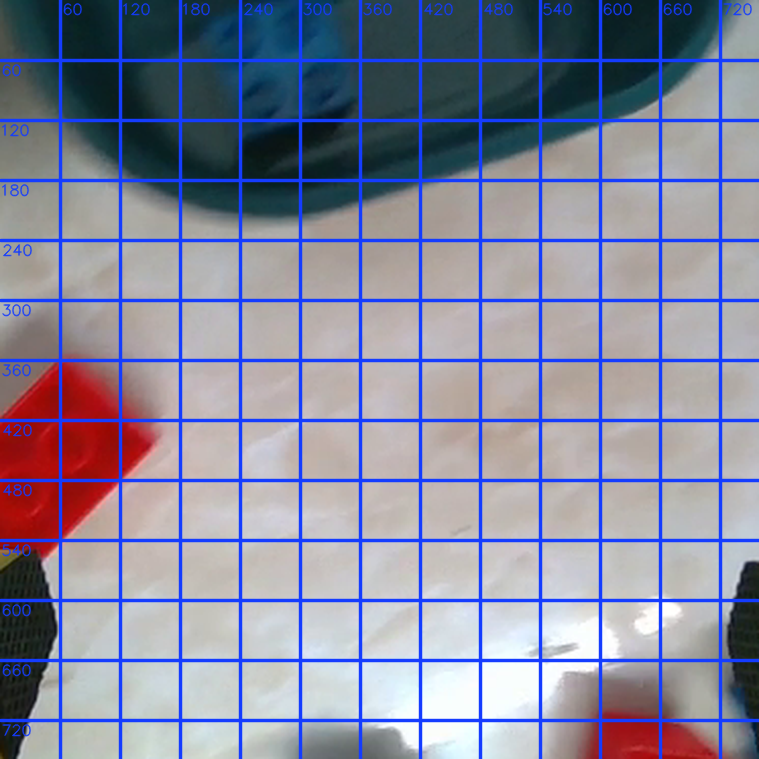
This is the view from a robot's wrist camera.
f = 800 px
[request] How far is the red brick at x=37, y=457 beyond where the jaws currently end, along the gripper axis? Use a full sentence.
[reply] Looking down the gripper's axis, the fingertips are behind the red brick at x=37, y=457 by 3.5 in.
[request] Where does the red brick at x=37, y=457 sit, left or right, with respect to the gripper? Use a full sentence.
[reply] Relative to the end effector, the red brick at x=37, y=457 falls on the left.
